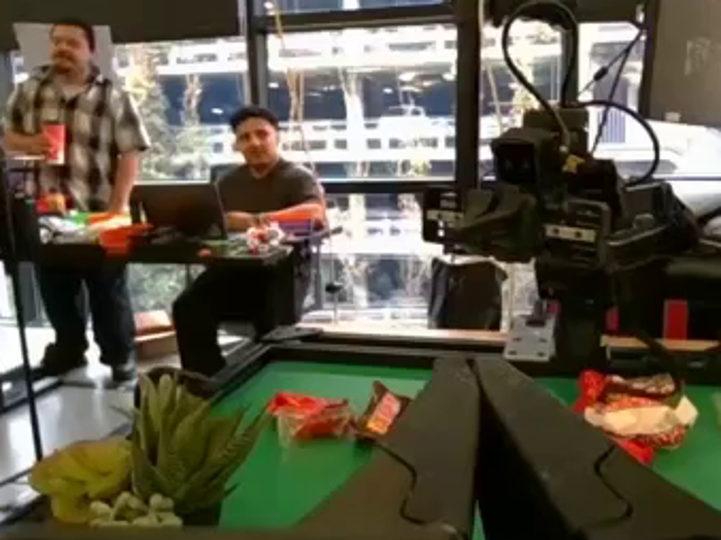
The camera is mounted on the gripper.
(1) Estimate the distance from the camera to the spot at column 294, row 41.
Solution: Approx. 350 cm.
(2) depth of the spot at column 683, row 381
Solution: Approx. 70 cm.
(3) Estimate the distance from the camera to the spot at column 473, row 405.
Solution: Approx. 9 cm.
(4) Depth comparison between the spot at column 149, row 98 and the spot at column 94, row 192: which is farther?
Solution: The spot at column 149, row 98.
